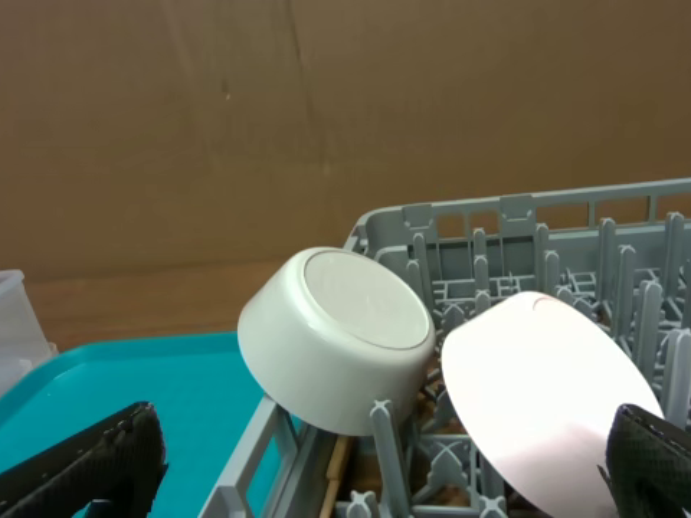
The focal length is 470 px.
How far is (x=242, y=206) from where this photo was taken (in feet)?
2.118

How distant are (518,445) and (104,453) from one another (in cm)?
16.3

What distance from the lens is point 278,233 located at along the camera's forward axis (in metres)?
0.654

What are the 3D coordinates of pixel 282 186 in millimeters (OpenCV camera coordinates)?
(-80, -95, 621)

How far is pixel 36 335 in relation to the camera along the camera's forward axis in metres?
0.495

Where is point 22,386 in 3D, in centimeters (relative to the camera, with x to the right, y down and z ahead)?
(-30.5, 12.1, 46.6)

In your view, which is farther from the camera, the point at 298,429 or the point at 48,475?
the point at 298,429

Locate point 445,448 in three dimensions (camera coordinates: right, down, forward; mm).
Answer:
(59, 110, 268)

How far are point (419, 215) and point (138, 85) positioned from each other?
396 mm

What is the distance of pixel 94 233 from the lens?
0.711 m

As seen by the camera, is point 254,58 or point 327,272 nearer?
point 327,272

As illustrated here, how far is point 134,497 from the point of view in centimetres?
8.9

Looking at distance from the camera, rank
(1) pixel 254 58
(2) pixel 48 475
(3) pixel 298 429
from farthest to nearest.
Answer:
(1) pixel 254 58 → (3) pixel 298 429 → (2) pixel 48 475

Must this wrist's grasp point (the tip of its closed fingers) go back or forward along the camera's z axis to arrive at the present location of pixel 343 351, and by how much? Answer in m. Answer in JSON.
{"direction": "forward", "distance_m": 0.136}

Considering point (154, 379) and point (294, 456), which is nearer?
point (294, 456)

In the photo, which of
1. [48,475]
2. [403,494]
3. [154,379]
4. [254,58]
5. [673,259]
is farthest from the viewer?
[254,58]

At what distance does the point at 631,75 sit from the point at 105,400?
625 millimetres

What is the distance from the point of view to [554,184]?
551 mm

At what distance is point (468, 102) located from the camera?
0.530 m

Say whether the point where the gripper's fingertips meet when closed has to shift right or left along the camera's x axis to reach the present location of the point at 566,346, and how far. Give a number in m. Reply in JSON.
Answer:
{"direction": "right", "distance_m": 0.098}

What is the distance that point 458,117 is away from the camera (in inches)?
21.22

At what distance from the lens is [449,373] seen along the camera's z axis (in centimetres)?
21.9

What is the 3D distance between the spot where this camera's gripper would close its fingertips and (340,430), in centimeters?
15.4

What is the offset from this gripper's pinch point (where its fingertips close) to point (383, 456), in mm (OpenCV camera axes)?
(12, 66, 141)

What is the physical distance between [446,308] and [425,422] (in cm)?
11.4

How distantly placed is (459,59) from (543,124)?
0.401 feet

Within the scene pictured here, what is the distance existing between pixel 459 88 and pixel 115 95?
42.7cm
